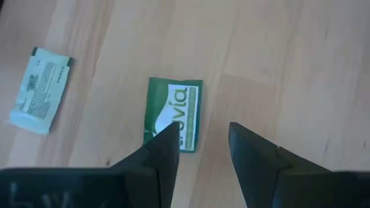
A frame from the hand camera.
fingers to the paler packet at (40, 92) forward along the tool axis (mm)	39
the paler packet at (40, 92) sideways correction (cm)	left by 12
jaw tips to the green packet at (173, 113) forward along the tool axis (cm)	3
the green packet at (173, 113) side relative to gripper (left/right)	left
